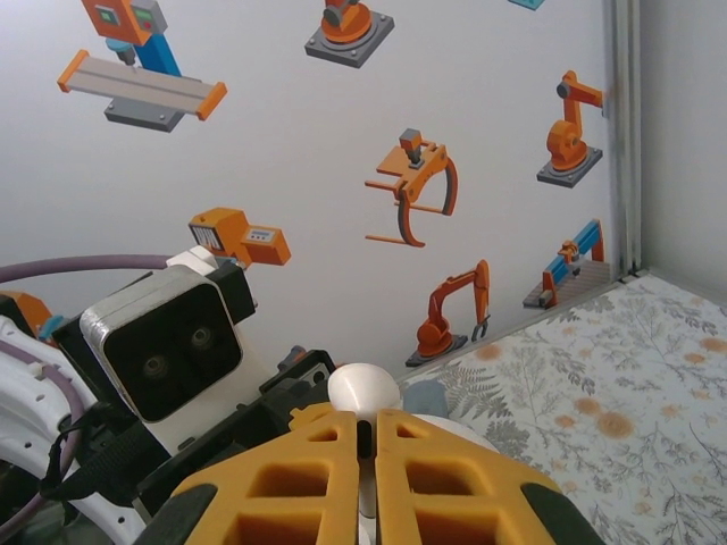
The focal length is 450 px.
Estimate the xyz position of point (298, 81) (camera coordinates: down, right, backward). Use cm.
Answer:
(-25.5, -8.9, -59.6)

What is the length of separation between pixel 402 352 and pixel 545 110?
1.534 feet

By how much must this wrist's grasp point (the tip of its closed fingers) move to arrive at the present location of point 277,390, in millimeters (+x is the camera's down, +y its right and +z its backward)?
(14, -36, -87)

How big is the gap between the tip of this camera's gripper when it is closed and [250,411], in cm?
9.4

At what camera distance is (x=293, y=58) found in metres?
0.584

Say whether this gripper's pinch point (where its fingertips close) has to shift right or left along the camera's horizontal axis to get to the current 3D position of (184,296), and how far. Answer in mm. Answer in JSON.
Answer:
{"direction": "left", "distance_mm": 62}

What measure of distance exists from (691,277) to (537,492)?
0.905 m

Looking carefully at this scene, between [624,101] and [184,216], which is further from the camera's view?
[624,101]

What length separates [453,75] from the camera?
64.8 cm

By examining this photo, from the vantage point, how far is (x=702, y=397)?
0.542 meters

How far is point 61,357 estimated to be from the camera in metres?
0.332

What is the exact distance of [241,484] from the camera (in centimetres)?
6.4

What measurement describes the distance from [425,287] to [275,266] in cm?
25.8

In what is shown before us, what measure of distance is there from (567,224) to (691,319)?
9.53 inches

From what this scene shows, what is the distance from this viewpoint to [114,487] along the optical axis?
20.8 centimetres

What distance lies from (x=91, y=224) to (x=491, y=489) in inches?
26.00

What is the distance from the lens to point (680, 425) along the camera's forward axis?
0.519 m

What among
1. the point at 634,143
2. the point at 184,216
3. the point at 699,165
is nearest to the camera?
the point at 184,216

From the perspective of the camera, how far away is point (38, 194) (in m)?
0.563

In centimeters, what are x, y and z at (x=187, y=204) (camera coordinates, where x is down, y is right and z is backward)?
(-9.2, -24.5, -61.8)

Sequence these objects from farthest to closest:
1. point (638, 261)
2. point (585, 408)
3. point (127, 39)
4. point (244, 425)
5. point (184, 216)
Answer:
point (638, 261)
point (184, 216)
point (585, 408)
point (127, 39)
point (244, 425)

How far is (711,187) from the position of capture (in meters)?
0.683

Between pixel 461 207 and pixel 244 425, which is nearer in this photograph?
pixel 244 425

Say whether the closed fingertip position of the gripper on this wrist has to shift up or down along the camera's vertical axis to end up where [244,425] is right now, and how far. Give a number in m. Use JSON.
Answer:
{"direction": "down", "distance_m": 0.025}

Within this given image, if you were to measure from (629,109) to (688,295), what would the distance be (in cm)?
31.3

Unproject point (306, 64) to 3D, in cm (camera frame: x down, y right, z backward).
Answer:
(-27.5, -7.8, -59.1)

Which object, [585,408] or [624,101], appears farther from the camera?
[624,101]
